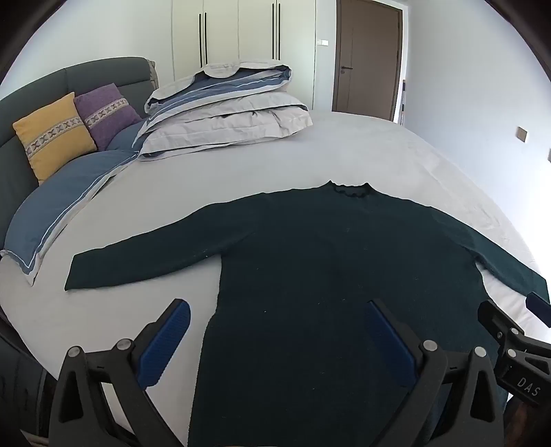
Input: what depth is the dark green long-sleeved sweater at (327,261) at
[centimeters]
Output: Roughly 29.8 cm.
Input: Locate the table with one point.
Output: I can't tell, because I don't see any table.
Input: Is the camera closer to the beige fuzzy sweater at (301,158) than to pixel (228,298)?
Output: I can't spot any beige fuzzy sweater.
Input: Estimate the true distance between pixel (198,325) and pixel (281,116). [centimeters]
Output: My estimate is 70.1 cm.
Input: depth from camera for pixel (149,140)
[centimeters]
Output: Approximately 63.9 cm.
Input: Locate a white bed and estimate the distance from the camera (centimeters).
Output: (241,179), 50.6 cm
